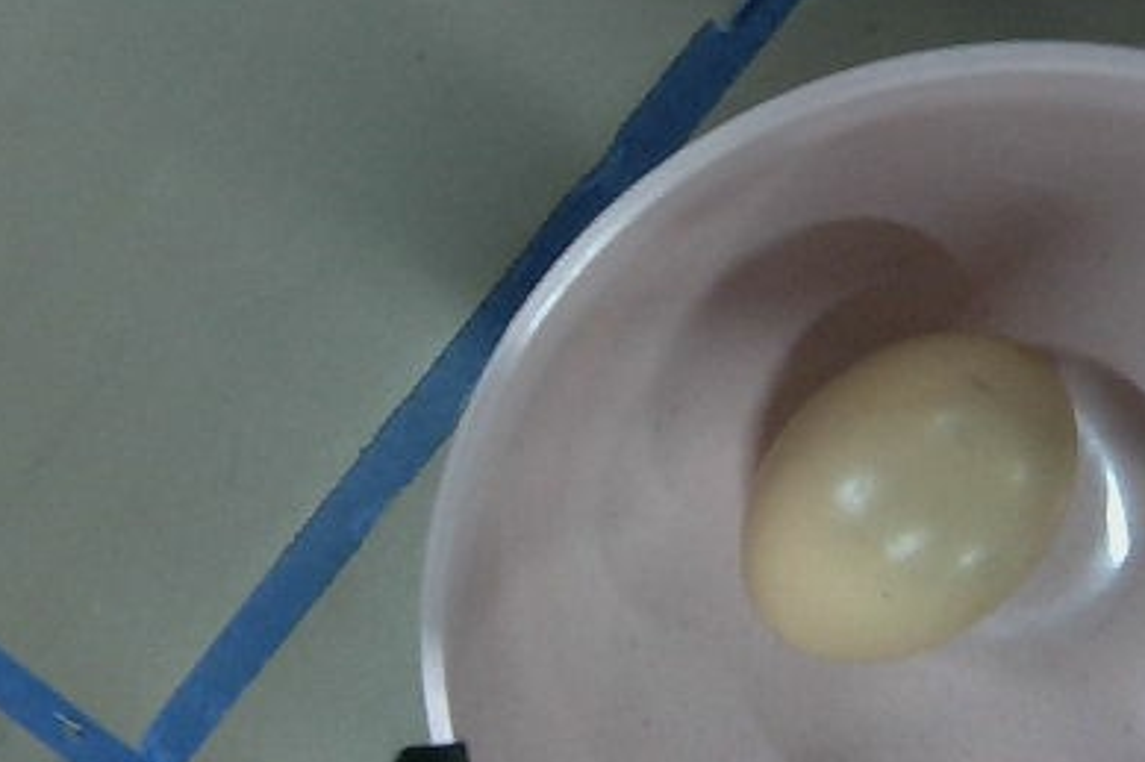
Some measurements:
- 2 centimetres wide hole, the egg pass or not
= no
